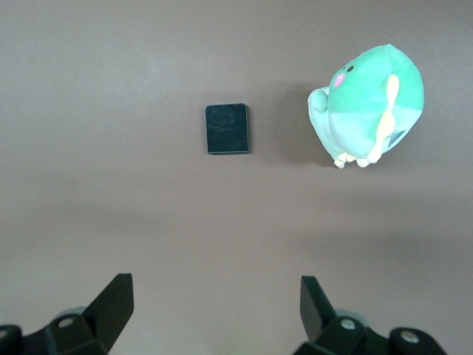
The green plush dinosaur length? (in inches) -> Approximately 6.8in
Between the phone and the green plush dinosaur, which is at greater depth? -> The phone
Edge to edge, how wide is the green plush dinosaur? (in inches) -> Approximately 4.4in
How broad is the phone? (in inches) -> Approximately 2.8in
the depth at the brown table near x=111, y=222? (in inches) -> Approximately 22.1in
